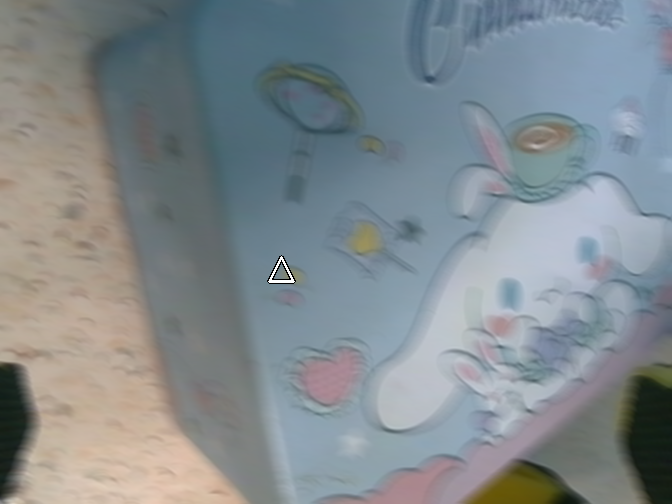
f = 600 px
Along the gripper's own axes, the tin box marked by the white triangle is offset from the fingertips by 1 cm left, 0 cm up and 3 cm forward.
